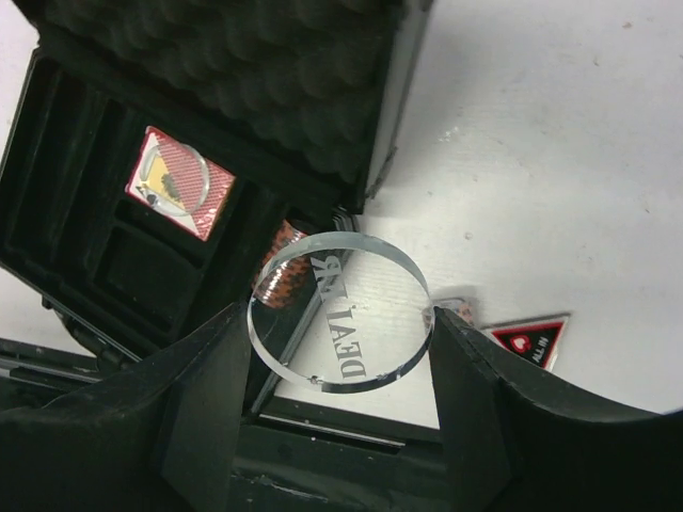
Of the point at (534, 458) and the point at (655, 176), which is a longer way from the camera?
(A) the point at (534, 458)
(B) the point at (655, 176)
B

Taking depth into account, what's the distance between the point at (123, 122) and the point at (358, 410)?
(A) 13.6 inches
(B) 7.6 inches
A

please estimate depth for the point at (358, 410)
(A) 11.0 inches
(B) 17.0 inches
B

